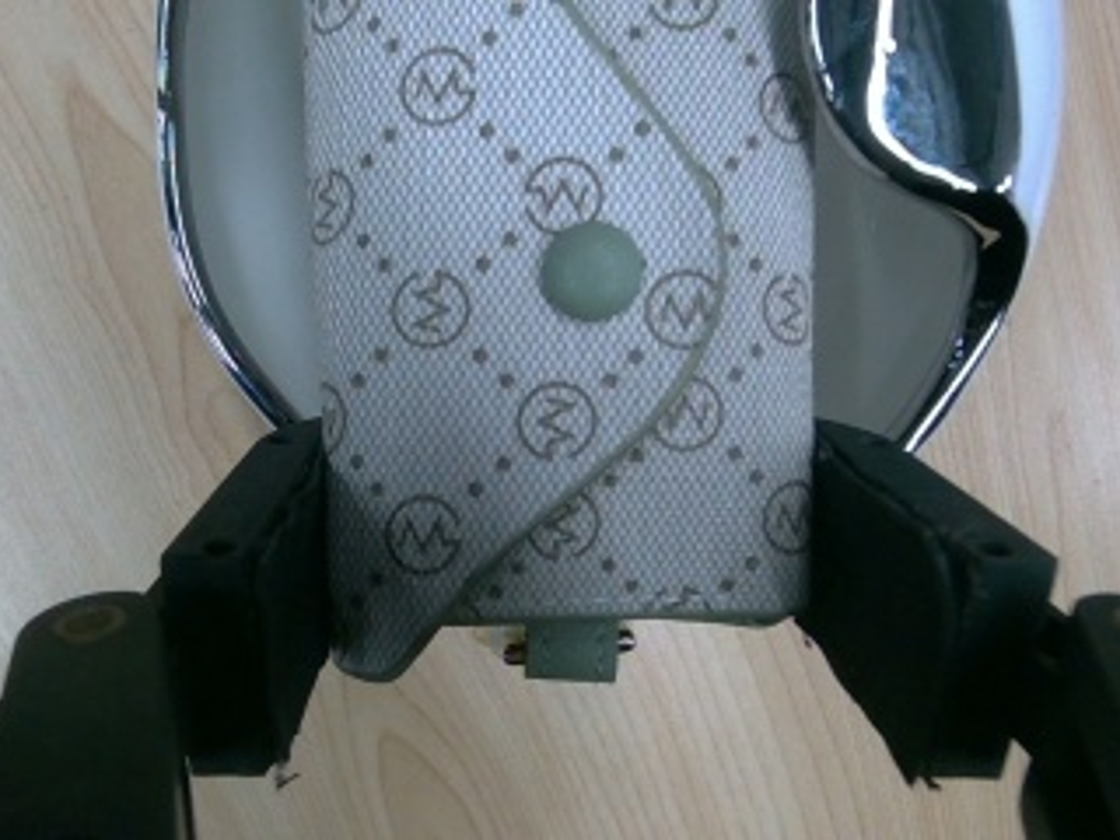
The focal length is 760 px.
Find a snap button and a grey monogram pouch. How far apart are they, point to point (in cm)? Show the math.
Snap button: pixel (593, 271), depth: about 7.6 cm
Grey monogram pouch: pixel (558, 330), depth: about 7.8 cm
Gap in the image plane: about 0.7 cm
Depth gap = 7.8 - 7.6 = 0.2 cm
Total distance = sqrt(gap in the image plane^2 + depth gap^2) = sqrt(0.7^2 + 0.2^2) = 0.7 cm
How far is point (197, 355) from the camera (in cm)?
18.8
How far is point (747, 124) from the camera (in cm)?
7.7
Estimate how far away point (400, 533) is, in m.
0.08
